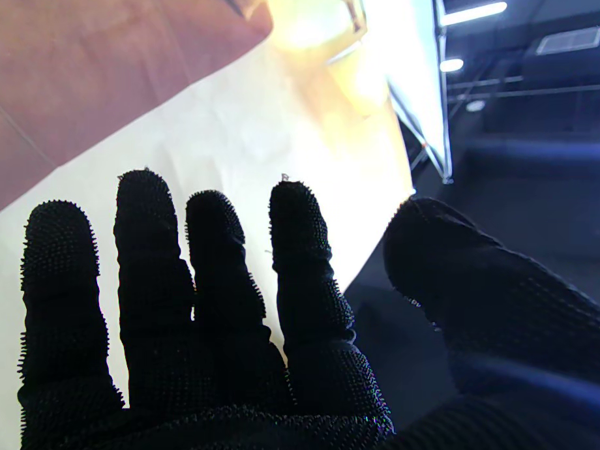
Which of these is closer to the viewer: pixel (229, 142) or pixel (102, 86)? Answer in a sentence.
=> Looking at pixel (229, 142) and pixel (102, 86), what sits nearer the lens is pixel (102, 86).
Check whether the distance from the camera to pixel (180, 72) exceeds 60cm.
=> yes
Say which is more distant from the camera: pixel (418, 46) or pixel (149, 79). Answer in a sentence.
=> As for pixel (418, 46) and pixel (149, 79), the farther away is pixel (418, 46).
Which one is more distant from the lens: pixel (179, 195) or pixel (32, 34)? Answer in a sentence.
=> For pixel (179, 195) versus pixel (32, 34), the deeper object is pixel (179, 195).
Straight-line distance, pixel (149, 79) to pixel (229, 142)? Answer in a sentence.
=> In the real scene, pixel (149, 79) and pixel (229, 142) are separated by 24.2cm, point to point.
